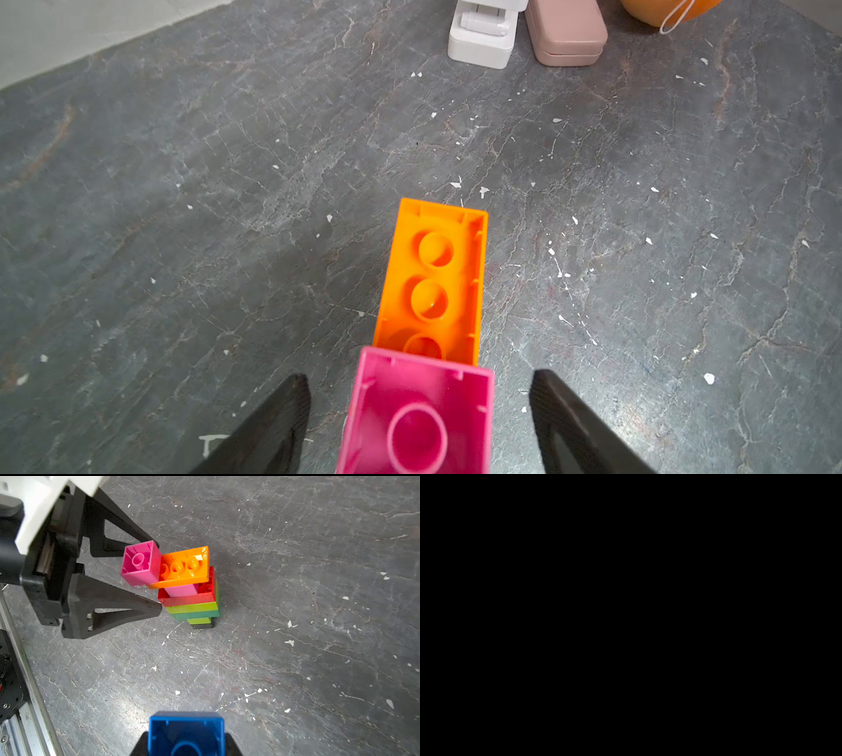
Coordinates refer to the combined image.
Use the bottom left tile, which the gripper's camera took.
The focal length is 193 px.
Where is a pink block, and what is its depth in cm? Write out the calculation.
Location: (192, 590)
Endpoints: (167, 593), (196, 588)
Apparent span = √((196 − 167)² + (593 − 588)²) = 29 px
Real span ≈ 3.2 cm
Distance = focal length × real span / apparent span = 193 × 3.2 / 29 = 21.3 cm
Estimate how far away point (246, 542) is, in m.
0.327
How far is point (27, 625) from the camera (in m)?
0.432
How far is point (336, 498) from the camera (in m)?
0.303
